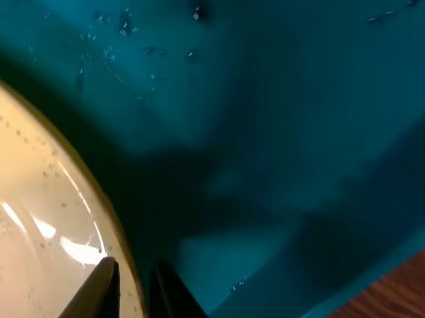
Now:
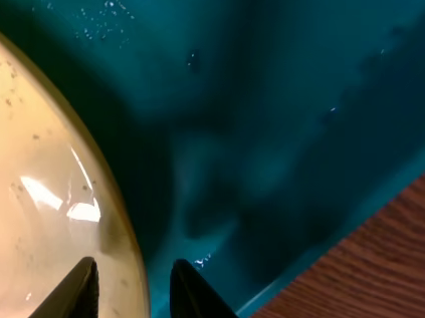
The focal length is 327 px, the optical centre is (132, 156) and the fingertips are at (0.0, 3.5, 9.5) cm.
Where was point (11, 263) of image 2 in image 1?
[20, 310]
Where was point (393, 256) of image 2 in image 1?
out of view
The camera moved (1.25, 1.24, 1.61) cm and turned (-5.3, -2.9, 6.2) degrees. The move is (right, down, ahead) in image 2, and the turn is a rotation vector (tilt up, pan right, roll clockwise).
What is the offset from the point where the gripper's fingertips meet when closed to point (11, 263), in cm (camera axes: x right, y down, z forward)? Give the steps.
Match in image 1: (20, 310)
Lens distortion: small
Corrected for the turn = (20, 310) rotated by (5.3, 2.9, -6.2) degrees = (57, 282)
Shift in x = 57 - 11 = 46 px
Pixels from centre = 57 - 132 = -75 px
Depth = (focal length * move right - pixels from centre * move ahead) / shift = (327 * 1.25 - (-75) * 1.61) / 46 = (408.75 - (-120.75)) / 46 = 529.5 / 46 = 11.5 cm
Right of the camera = (x - centre x) * depth / focal length = (11 - 132) * 11.5 / 327 = -4.3 cm
Down from the camera = (y - centre y) * depth / focal length = (263 - 156) * 11.5 / 327 = 3.8 cm
From the fingertips = (right, down, depth) - fingertips = (-4.3, 3.8, 11.5) - (0.0, 3.5, 9.5) = (-4.3, 0.3, 2.0) cm
Is that point where the fingertips would close? no
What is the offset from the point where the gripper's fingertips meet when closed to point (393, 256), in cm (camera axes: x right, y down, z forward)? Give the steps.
Match in image 1: out of view, so can't triangulate
Depth ~ 9.5 cm
Right of the camera ~ 7.7 cm
Down from the camera ~ 3.0 cm
From the fingertips = (right, down, depth) - fingertips = (7.7, 3.0, 9.5) - (0.0, 3.5, 9.5) = (7.7, -0.5, 0.0) cm
Is that point where the fingertips would close? no
